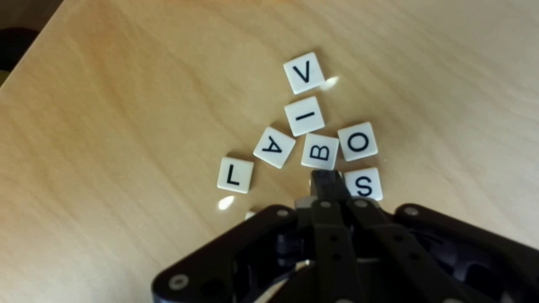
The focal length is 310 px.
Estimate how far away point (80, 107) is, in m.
0.19
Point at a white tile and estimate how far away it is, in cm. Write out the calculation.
Location: (302, 68)
Endpoints: (297, 57), (310, 89)
Size in pixels = √((310 - 297)² + (89 - 57)²) = 35 px
True size ≈ 1.9 cm
Depth = focal length × true size / size in pixels = 310 × 1.9 / 35 = 16.8 cm
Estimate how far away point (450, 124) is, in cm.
17.3
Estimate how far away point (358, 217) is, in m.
0.12
